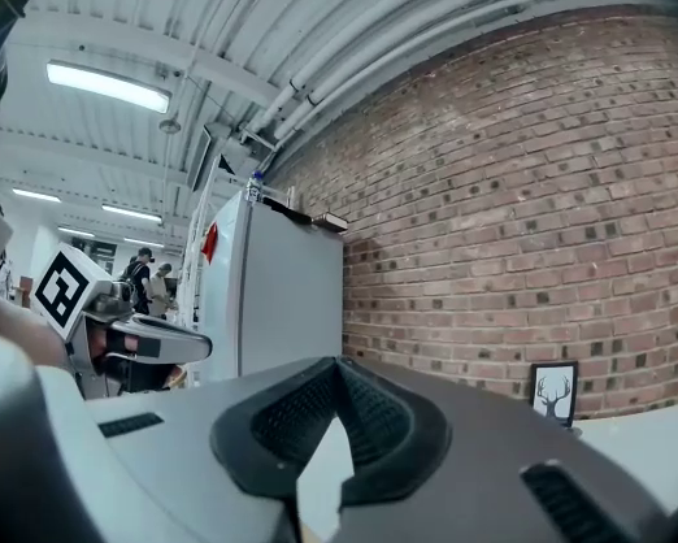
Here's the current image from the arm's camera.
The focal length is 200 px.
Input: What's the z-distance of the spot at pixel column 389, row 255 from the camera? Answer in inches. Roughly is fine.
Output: That's 35 in.
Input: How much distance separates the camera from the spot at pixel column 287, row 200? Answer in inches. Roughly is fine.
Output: About 56 in.
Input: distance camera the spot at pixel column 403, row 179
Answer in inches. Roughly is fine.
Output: The spot at pixel column 403, row 179 sits about 34 in away.
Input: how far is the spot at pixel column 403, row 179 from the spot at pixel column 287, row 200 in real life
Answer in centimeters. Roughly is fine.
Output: Looks like 90 cm.
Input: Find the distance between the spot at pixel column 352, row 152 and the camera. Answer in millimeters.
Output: Estimated at 1118 mm.
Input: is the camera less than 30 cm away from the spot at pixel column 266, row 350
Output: No.
